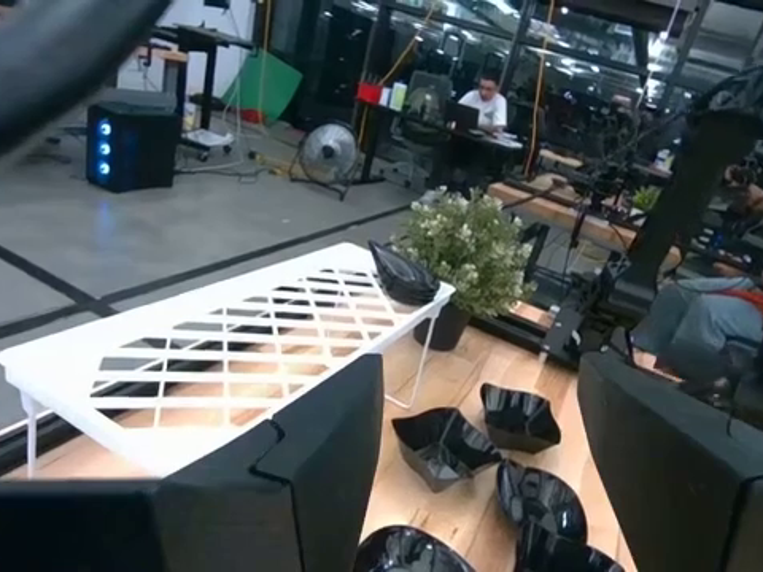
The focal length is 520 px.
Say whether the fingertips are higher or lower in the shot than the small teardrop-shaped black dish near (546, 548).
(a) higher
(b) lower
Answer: a
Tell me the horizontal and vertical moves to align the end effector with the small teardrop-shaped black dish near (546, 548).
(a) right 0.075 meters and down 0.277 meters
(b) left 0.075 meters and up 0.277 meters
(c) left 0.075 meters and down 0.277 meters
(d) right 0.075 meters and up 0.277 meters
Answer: a
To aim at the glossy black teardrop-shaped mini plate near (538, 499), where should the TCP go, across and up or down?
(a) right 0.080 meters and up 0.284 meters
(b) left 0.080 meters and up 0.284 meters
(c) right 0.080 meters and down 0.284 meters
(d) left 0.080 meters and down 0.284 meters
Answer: c
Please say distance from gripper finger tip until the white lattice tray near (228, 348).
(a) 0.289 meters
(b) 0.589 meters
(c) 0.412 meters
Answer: a
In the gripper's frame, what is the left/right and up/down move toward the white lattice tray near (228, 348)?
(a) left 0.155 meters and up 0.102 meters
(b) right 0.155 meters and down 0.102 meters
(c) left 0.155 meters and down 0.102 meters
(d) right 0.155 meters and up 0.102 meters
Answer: c
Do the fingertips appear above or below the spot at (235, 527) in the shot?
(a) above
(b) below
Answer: a
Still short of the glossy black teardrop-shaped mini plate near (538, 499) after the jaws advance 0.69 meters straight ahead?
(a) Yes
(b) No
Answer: b
